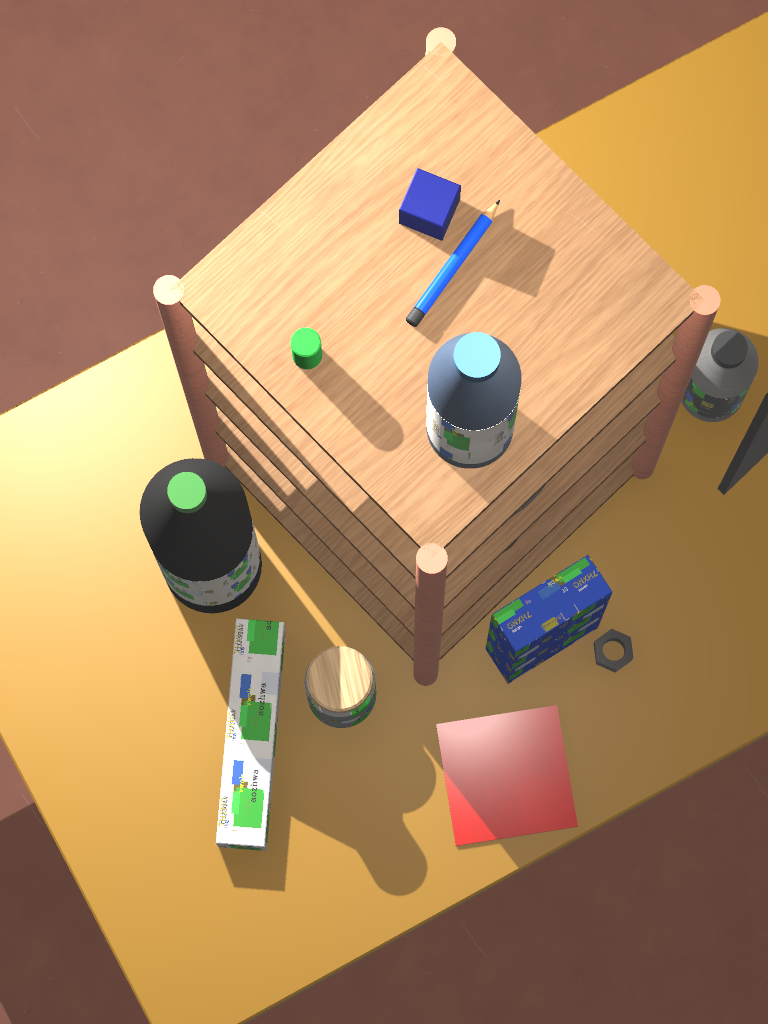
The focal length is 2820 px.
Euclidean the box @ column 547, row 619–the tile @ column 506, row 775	21cm
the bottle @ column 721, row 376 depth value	242cm
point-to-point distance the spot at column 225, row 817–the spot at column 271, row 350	57cm
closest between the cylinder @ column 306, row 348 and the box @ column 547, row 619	The cylinder
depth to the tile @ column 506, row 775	247cm
